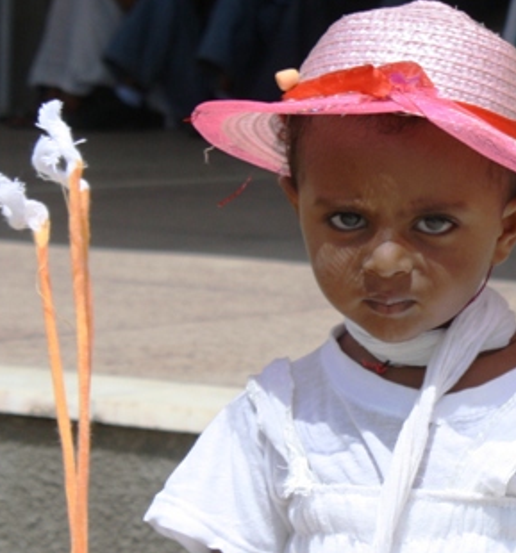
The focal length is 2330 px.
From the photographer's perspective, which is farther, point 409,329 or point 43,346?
point 43,346

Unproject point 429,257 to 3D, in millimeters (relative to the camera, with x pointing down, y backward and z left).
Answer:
(-18, -2167, -160)

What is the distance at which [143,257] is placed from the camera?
6.84 m

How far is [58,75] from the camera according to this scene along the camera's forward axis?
12.5 metres

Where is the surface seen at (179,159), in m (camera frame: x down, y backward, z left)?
(-0.54, -10.81, 0.36)

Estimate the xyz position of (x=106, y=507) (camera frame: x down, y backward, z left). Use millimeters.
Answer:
(435, -4396, 285)

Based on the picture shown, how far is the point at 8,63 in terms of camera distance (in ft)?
44.4

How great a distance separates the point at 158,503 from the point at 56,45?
10.2 m

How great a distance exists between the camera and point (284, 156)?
2413 millimetres

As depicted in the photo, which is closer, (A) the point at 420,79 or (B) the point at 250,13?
(A) the point at 420,79

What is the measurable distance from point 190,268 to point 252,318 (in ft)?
3.53

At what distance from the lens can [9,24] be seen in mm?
13522

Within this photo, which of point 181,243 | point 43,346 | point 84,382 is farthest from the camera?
point 181,243

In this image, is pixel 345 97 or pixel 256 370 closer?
pixel 345 97

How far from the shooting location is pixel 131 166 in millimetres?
10309

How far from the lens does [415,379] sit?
2.26 m

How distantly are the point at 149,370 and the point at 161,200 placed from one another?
13.2 feet

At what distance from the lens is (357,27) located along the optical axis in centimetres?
223

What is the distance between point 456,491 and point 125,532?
2.25 meters

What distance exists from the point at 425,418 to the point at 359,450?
9 centimetres

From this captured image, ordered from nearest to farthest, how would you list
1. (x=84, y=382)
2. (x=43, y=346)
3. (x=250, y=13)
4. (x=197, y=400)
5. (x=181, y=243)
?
(x=84, y=382) < (x=197, y=400) < (x=43, y=346) < (x=181, y=243) < (x=250, y=13)

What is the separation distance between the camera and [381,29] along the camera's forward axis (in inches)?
87.3

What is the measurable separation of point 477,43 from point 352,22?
123 mm
